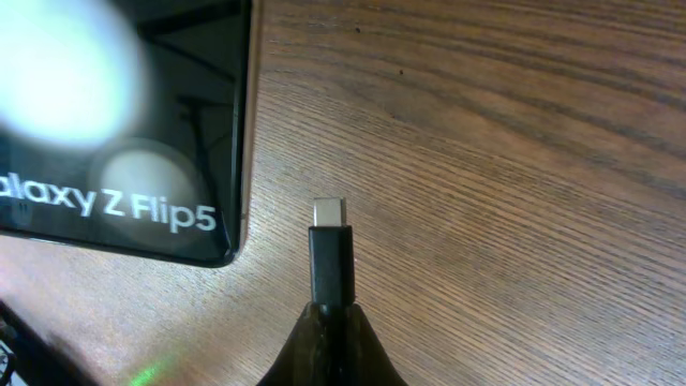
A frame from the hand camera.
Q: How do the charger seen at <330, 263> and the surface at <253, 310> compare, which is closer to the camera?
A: charger seen at <330, 263>
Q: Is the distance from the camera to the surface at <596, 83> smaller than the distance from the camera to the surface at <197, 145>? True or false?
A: false
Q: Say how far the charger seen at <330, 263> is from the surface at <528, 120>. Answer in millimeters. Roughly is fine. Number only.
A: 79
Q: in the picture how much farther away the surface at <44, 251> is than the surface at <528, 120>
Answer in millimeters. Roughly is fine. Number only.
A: 183
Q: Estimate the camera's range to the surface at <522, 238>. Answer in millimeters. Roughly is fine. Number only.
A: 121
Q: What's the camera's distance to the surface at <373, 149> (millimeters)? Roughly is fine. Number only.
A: 139
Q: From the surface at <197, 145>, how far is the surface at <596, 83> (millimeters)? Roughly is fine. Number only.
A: 113
